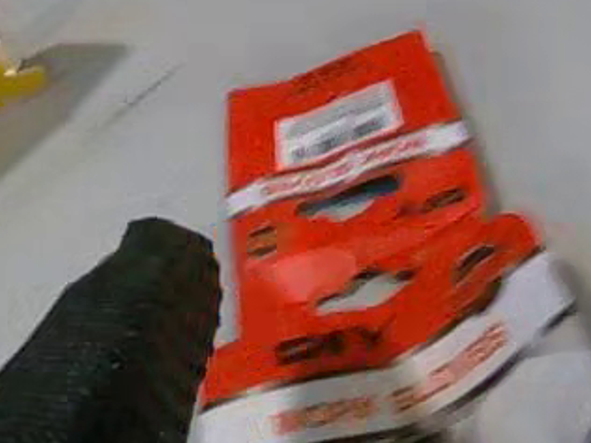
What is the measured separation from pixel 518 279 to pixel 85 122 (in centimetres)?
12.9

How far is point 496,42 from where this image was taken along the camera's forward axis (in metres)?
0.193

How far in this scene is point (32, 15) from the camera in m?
0.254

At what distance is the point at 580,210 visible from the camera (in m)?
0.150

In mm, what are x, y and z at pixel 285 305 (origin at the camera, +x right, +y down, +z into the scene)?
(-2, 16, 147)

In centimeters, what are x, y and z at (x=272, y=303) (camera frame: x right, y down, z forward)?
(-0.4, 1.6, 14.8)

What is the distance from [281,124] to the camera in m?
0.184

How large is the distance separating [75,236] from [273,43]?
78mm

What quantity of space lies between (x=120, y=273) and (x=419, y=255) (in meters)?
0.075

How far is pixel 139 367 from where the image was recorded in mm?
75

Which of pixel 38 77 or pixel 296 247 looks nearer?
pixel 296 247

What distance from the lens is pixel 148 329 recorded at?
0.257ft

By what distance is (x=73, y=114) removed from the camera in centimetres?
21.3

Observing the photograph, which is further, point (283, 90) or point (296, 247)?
point (283, 90)

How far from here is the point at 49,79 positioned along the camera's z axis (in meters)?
0.227

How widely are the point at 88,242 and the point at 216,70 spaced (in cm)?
6.4

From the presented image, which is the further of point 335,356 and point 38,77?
point 38,77

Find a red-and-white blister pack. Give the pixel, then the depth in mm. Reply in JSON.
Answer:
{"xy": [371, 258], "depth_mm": 149}
